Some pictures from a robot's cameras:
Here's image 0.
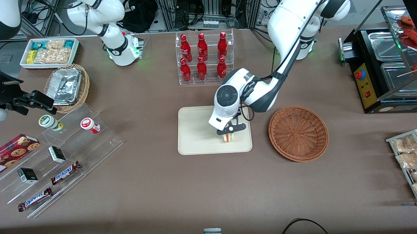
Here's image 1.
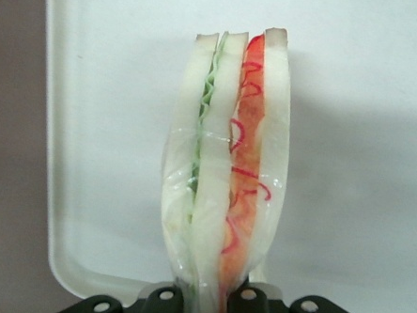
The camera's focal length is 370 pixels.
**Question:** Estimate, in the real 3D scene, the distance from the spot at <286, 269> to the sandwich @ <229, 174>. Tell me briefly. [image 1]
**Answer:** About 6.6 inches.

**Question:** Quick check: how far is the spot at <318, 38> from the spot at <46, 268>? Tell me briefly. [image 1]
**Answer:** Around 10.8 inches.

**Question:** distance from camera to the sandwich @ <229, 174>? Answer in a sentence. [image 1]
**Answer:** I'd estimate 5.5 inches.

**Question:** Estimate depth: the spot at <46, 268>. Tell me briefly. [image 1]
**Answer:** About 12.3 inches.

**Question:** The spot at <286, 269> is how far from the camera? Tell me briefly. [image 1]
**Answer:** Approximately 10.8 inches.

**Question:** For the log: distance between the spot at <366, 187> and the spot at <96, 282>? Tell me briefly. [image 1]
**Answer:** 8.8 inches

